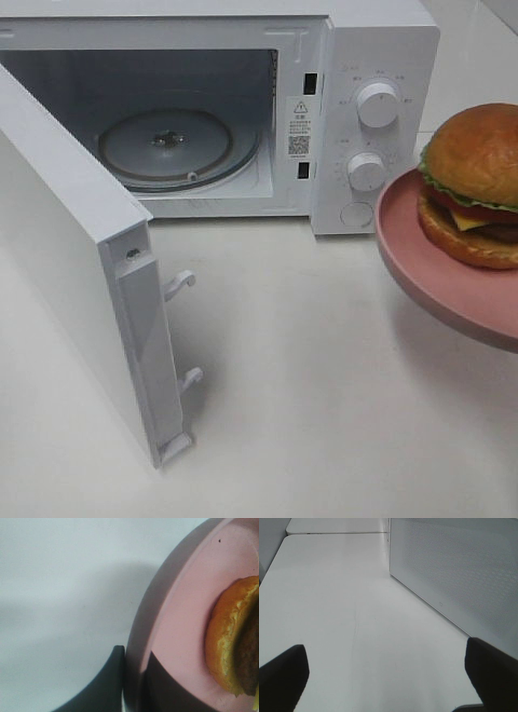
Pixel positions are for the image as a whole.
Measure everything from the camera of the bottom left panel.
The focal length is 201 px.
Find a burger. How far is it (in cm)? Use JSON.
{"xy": [226, 647], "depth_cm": 13.9}
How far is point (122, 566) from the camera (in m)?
0.272
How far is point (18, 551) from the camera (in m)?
0.198
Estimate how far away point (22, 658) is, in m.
0.222
